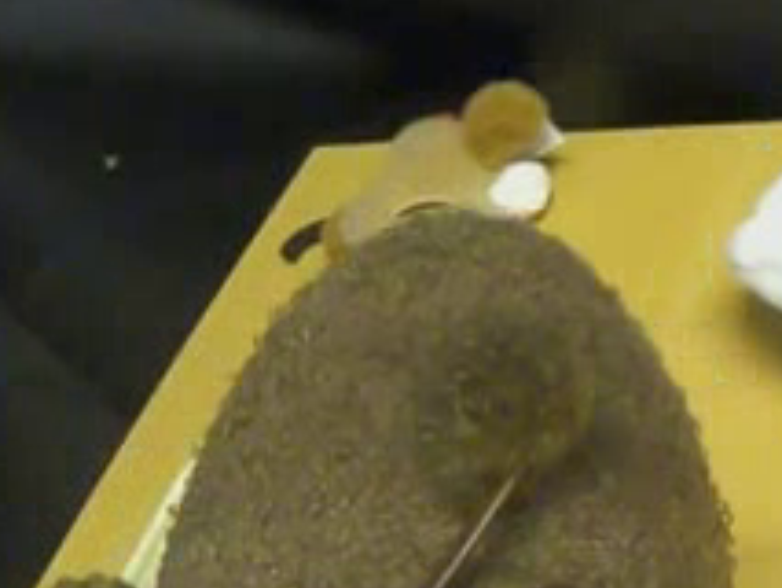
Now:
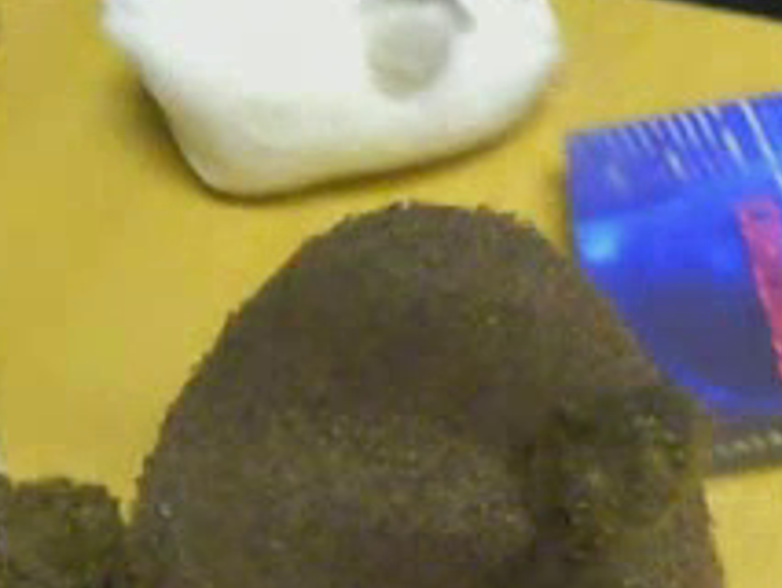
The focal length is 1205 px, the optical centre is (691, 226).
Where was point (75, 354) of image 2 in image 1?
out of view
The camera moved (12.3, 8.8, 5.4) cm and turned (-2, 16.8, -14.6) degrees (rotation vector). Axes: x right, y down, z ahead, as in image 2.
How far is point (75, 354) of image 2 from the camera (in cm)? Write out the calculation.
Same point in image 1: out of view, so can't triangulate
Depth ~ 43.6 cm
